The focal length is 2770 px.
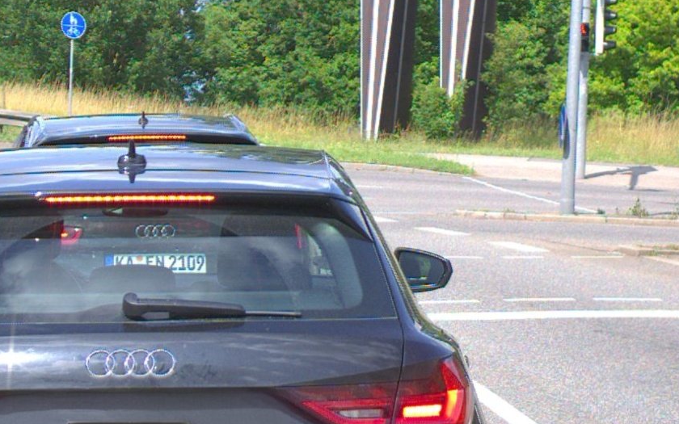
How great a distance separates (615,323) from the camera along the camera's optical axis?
1879 centimetres

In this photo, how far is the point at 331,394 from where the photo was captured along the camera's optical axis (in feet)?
20.2

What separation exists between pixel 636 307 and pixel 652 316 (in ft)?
2.53

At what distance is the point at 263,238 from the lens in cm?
669

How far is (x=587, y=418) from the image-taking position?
1330 cm

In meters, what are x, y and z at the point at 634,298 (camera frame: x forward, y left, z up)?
(20.97, -2.22, -0.65)

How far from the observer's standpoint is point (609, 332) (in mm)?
18235

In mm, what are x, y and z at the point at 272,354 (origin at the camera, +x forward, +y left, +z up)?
(6092, 148, -312)

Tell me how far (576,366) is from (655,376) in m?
0.60

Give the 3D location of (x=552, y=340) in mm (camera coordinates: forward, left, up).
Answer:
(17561, -1344, -805)

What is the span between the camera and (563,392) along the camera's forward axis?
14.5 m

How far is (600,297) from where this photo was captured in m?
21.1

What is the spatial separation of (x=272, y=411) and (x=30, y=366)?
0.54 metres

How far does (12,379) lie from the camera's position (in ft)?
20.4

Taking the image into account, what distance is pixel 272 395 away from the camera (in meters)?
6.17
